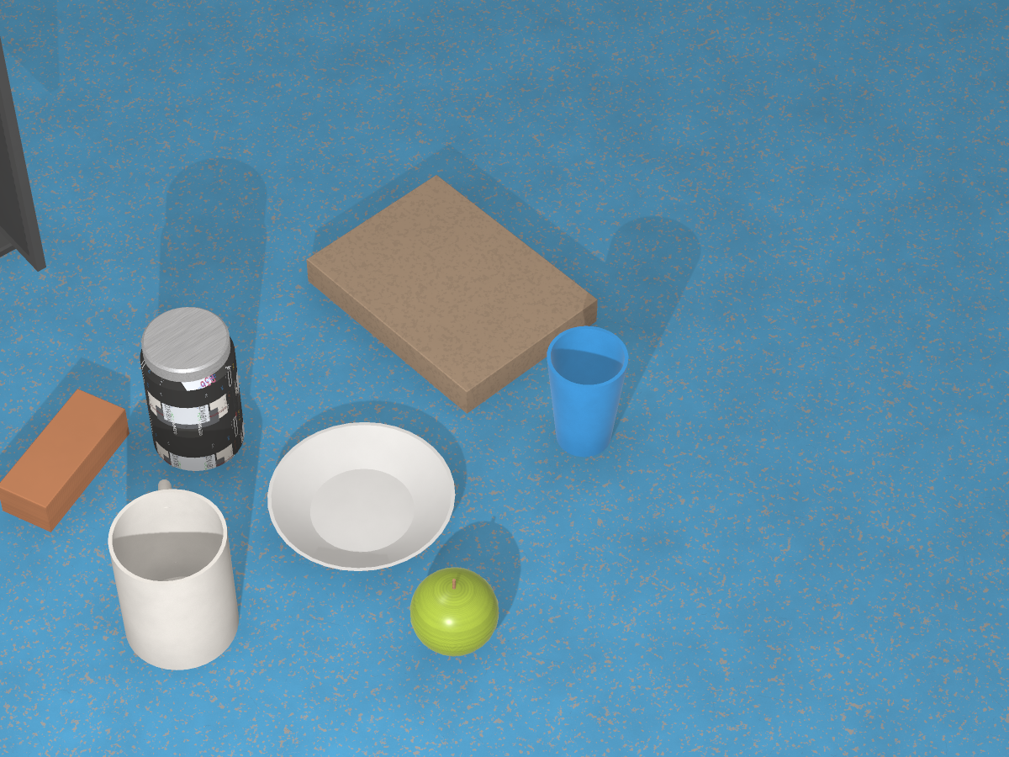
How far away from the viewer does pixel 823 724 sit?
183.7cm

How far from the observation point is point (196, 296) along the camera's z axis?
2.113 m

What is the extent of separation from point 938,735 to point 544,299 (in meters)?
0.506

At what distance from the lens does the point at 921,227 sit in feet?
7.129

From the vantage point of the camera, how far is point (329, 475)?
198.1 cm

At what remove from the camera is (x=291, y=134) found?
7.363ft

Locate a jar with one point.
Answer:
(192, 389)

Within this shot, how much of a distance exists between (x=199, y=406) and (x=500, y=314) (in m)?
0.286

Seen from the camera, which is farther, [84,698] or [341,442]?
[341,442]

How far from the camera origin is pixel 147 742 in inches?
71.77

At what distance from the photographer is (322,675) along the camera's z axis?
6.109 feet

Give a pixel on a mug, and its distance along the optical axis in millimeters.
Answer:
[171, 552], 1890 millimeters

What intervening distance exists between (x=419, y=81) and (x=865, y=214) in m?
0.438

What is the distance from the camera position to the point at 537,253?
6.919ft

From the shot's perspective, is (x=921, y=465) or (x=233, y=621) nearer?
(x=233, y=621)

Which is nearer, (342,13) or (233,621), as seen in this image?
(233,621)

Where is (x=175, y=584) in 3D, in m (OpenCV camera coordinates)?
(-0.240, 0.150, 1.780)

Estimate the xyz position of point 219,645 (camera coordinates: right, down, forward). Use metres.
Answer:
(-0.218, 0.204, 1.865)

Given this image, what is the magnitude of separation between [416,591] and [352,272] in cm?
35.2
